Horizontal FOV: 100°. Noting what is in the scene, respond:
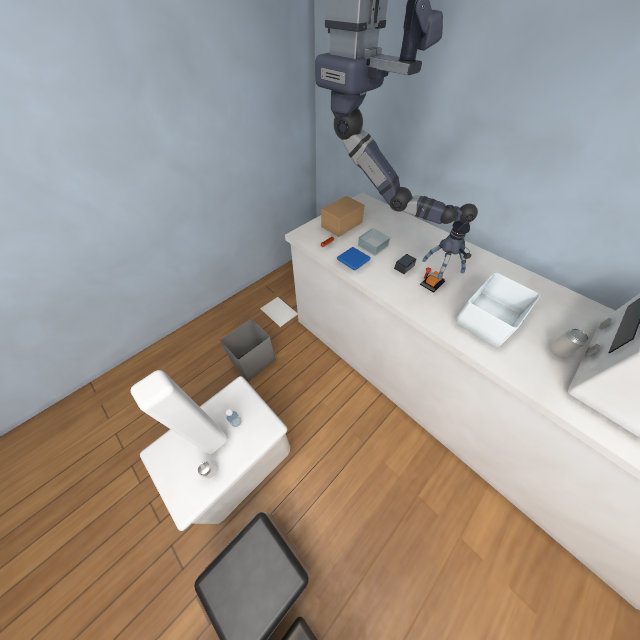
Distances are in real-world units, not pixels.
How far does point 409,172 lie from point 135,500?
253.5 centimetres

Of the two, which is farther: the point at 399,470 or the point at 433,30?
the point at 399,470

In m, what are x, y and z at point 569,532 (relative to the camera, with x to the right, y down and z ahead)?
(1.207, 1.028, 1.300)

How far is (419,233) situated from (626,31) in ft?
3.109

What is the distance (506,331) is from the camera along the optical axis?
1051mm

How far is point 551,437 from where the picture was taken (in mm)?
1058

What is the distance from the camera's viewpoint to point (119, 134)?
4.302 ft

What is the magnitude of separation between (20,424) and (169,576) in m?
1.432

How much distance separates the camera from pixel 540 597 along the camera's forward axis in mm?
1286

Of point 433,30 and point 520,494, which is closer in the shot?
point 433,30

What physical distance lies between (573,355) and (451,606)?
1288 mm

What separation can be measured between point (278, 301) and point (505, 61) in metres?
1.962

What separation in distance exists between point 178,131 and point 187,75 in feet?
0.841

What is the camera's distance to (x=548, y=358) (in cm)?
110.0

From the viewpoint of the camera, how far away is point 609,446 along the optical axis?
2.943 ft

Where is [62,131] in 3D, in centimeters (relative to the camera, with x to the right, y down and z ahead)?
(-112.7, -82.5, 117.6)

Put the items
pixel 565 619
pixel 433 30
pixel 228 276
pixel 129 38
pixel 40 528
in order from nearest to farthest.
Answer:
pixel 433 30, pixel 129 38, pixel 565 619, pixel 40 528, pixel 228 276

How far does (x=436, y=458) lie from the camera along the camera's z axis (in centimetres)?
165.2

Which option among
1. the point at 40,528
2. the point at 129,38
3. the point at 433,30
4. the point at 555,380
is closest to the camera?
the point at 433,30

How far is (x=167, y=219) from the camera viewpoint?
1694mm

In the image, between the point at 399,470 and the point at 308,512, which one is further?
the point at 399,470

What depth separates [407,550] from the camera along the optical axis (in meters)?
1.390

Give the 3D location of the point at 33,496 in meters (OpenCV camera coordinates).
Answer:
(-1.632, 1.006, 1.531)
